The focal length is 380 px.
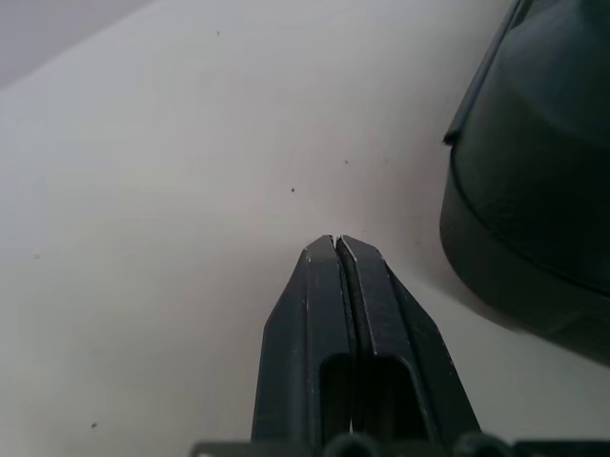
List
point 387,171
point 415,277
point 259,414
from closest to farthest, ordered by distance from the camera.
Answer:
1. point 259,414
2. point 415,277
3. point 387,171

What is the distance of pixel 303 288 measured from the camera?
0.07 meters

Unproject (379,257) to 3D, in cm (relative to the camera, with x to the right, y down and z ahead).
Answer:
(1.5, 0.6, 7.7)

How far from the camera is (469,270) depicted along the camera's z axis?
99mm

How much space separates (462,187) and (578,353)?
4.8 centimetres

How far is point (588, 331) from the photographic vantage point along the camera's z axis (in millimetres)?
82

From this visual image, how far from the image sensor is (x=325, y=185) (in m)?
0.13

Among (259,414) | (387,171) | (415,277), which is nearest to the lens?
(259,414)

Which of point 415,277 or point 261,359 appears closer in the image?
point 261,359

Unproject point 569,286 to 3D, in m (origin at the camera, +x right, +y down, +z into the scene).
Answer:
(0.052, 0.011, 0.074)

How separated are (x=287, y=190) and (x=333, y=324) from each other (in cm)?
7.0

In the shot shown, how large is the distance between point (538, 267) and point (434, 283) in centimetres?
2.7

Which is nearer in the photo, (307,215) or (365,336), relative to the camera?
(365,336)

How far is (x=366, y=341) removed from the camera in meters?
0.06

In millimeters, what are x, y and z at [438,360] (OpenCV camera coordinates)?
(22, 21, 60)

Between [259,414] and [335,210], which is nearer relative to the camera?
[259,414]

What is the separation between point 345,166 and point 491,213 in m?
0.06

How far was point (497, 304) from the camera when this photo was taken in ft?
0.31

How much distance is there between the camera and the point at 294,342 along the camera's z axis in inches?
2.40

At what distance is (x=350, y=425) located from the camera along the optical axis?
0.212ft

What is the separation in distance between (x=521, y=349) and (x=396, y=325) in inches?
1.85

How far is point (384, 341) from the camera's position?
0.199 feet

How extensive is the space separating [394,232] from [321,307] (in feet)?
0.17
